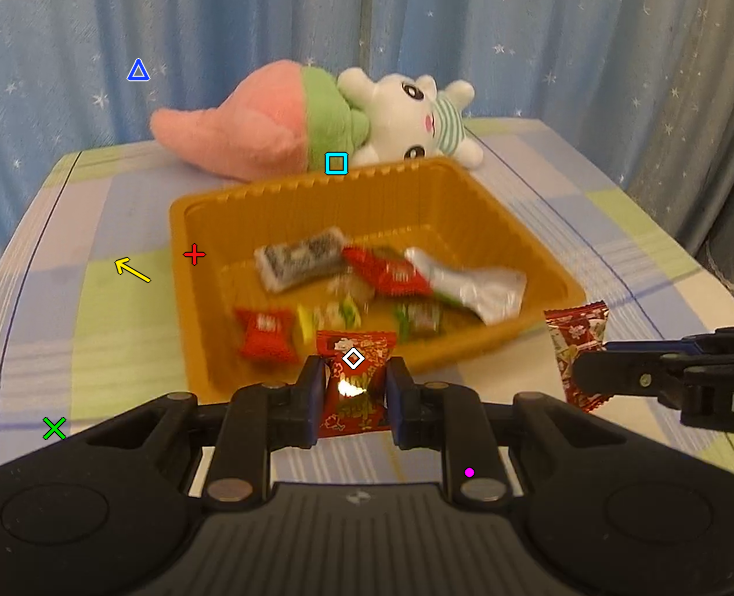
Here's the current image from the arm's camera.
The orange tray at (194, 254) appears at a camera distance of 309 millimeters.
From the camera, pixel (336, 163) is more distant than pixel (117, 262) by 57 millimeters.
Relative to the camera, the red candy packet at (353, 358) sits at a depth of 155 millimeters.
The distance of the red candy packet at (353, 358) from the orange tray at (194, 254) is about 207 millimeters.
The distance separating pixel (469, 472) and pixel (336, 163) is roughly 398 millimeters.
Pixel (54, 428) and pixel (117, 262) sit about 178 millimeters from each other.
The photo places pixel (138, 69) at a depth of 506 millimeters.
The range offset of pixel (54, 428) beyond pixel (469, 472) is 183 millimeters.
